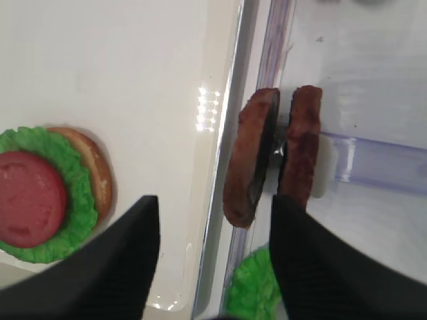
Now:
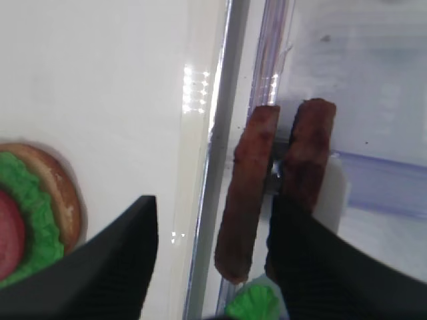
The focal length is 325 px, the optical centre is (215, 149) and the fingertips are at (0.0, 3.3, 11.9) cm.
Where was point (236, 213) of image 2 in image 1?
[240, 160]
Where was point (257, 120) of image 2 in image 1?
[258, 94]
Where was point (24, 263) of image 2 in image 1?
[63, 228]
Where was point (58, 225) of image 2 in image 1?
[94, 194]
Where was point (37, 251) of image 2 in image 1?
[74, 218]
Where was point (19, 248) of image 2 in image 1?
[60, 214]
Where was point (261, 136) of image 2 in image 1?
[260, 104]
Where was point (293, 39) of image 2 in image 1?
[293, 40]
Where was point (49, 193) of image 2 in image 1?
[88, 167]
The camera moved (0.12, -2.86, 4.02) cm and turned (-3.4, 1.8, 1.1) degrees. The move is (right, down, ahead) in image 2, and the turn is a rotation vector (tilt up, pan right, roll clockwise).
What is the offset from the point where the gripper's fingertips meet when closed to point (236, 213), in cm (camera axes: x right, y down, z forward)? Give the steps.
In image 1: (240, 160)
Lens distortion: small
Corrected for the turn = (240, 160) rotated by (3.4, -1.8, -1.1) degrees = (230, 140)
Shift in y = 140 - 213 = -73 px
Pixels from centre = 140 - 149 = -9 px
Depth = (focal length * move down - pixels from centre * move ahead) / shift = (325 * (-2.86) - (-9) * 4.02) / (-73) = (-929.5 - (-36.18)) / (-73) = -893.32 / (-73) = 12.2 cm
Right of the camera = (x - centre x) * depth / focal length = (236 - 215) * 12.2 / 325 = 0.8 cm
Down from the camera = (y - centre y) * depth / focal length = (213 - 149) * 12.2 / 325 = 2.4 cm
Offset = (right, down, depth) - fingertips = (0.8, 2.4, 12.2) - (0.0, 3.3, 11.9) = (0.8, -0.9, 0.3) cm
Between the fingers? maybe
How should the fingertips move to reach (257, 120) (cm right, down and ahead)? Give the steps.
In image 1: (258, 94)
Lens distortion: small
Corrected for the turn = (258, 94) rotated by (3.4, -1.8, -1.1) degrees = (247, 73)
Shift in y = 73 - 120 = -47 px
Pixels from centre = 73 - 149 = -76 px
Depth = (focal length * move down - pixels from centre * move ahead) / shift = (325 * (-2.86) - (-76) * 4.02) / (-47) = (-929.5 - (-305.52)) / (-47) = -623.98 / (-47) = 13.3 cm
Right of the camera = (x - centre x) * depth / focal length = (257 - 215) * 13.3 / 325 = 1.7 cm
Down from the camera = (y - centre y) * depth / focal length = (120 - 149) * 13.3 / 325 = -1.2 cm
Offset = (right, down, depth) - fingertips = (1.7, -1.2, 13.3) - (0.0, 3.3, 11.9) = (1.7, -4.5, 1.4) cm
Between the fingers? no
